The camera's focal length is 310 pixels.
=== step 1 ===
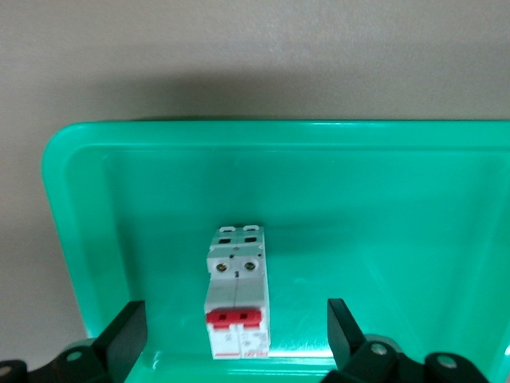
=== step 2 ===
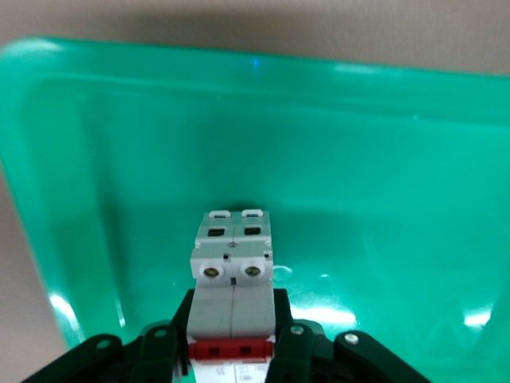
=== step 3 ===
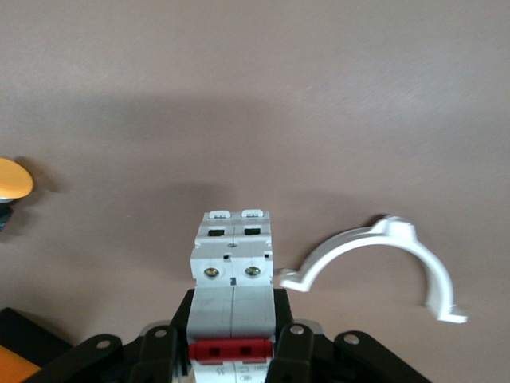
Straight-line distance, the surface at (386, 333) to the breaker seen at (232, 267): 21.2 cm.
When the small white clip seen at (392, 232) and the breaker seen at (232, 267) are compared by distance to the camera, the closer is the breaker.
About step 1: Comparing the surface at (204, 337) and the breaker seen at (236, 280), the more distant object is the surface at (204, 337).
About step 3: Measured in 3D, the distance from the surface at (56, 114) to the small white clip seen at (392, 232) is 27.4 cm.
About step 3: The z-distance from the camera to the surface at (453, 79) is 21.7 cm.
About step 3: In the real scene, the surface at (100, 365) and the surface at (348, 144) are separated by 20.2 cm, point to point.
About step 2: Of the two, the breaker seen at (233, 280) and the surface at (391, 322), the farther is the surface at (391, 322).
